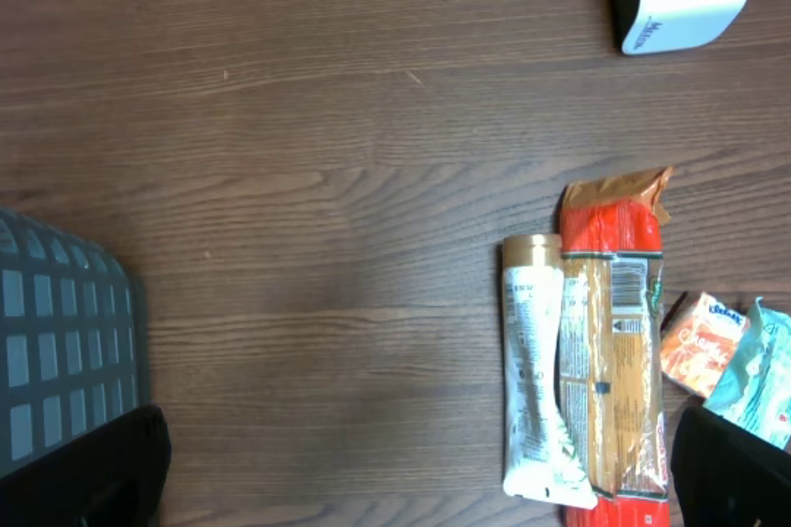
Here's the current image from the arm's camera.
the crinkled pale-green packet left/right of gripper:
Right.
